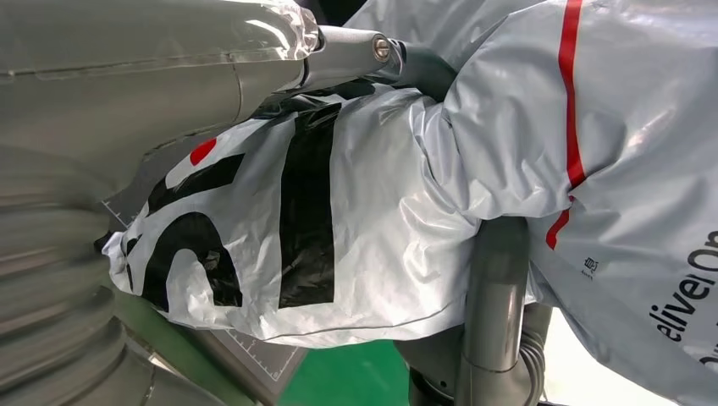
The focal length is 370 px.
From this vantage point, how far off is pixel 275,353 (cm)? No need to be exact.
About 33 cm
